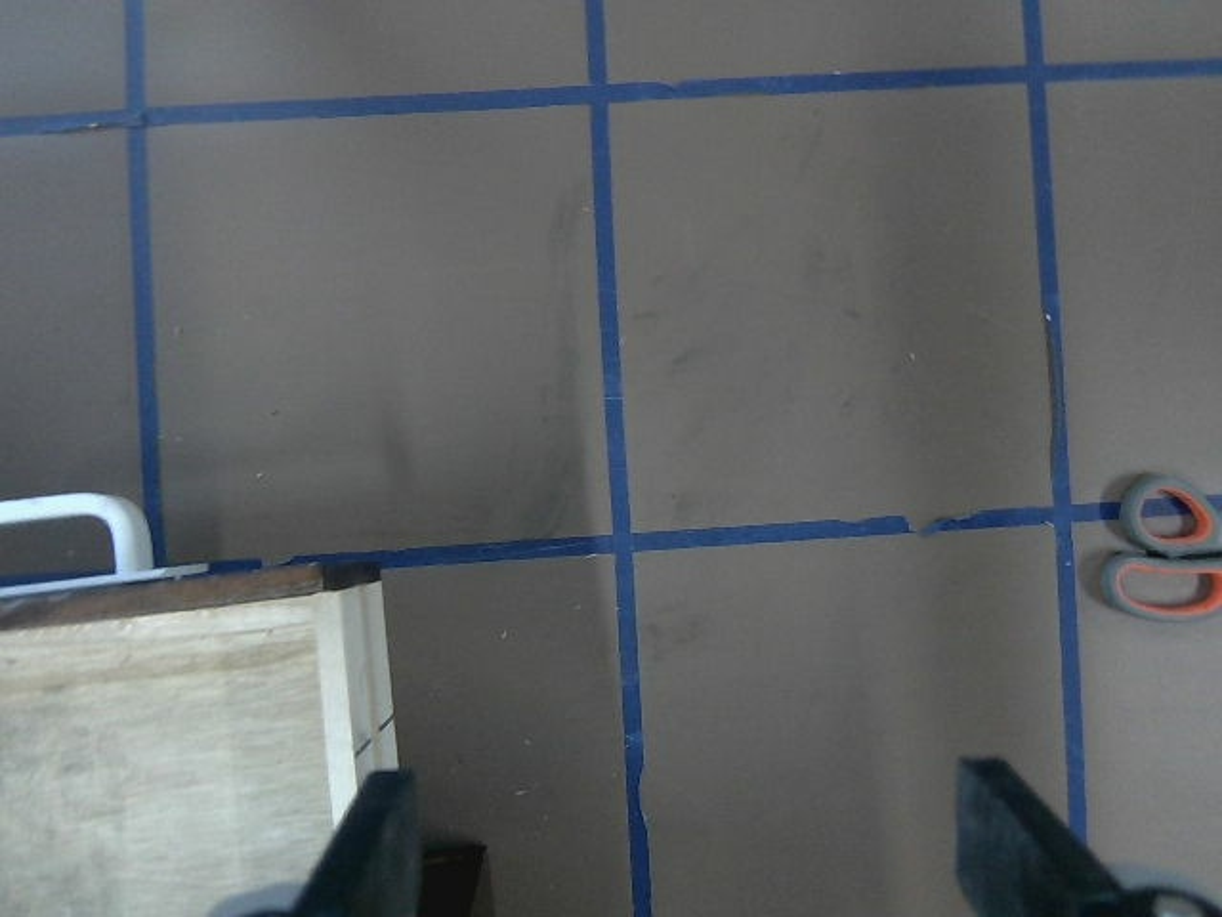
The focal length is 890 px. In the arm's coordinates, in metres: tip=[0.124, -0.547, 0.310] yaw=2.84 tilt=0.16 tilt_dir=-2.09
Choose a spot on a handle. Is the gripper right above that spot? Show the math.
Handle: pixel (1177, 488)
Going straight down, the gripper lands at: (624, 604)
Offset right in the image ≈ 0.298 m
Offset up in the image ≈ 0.055 m
Image right, in the arm's axes = (cos(yaw), sin(yaw)) = (cos(2.84), sin(2.84)) = (-0.955, 0.297)
Image up, in the arm's axes = (-sin(yaw), cos(yaw)) = (-0.297, -0.955)
Move = offset right × image right + offset up × image up = 0.298 × (-0.955, 0.297) + 0.055 × (-0.297, -0.955) = (-0.301, 0.036) m
New position = tip + move = (0.124, -0.547) + (-0.301, 0.036) = (-0.177, -0.511) m
Distance to move = √((-0.301)² + 0.036²) = 0.303 m
Lined up (within 0.02 m)? 0.303 ≥ 0.02, so no
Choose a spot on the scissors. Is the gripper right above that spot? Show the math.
Scissors: pixel (1190, 554)
Going straight down, the gripper lands at: (624, 604)
Offset right in the image ≈ 0.309 m
Offset up in the image ≈ 0.019 m
Image right, in the arm's axes = (cos(yaw), sin(yaw)) = (cos(2.84), sin(2.84)) = (-0.955, 0.297)
Image up, in the arm's axes = (-sin(yaw), cos(yaw)) = (-0.297, -0.955)
Move = offset right × image right + offset up × image up = 0.309 × (-0.955, 0.297) + 0.019 × (-0.297, -0.955) = (-0.301, 0.074) m
New position = tip + move = (0.124, -0.547) + (-0.301, 0.074) = (-0.177, -0.473) m
Distance to move = √((-0.301)² + 0.074²) = 0.310 m
Lined up (within 0.02 m)? 0.310 ≥ 0.02, so no
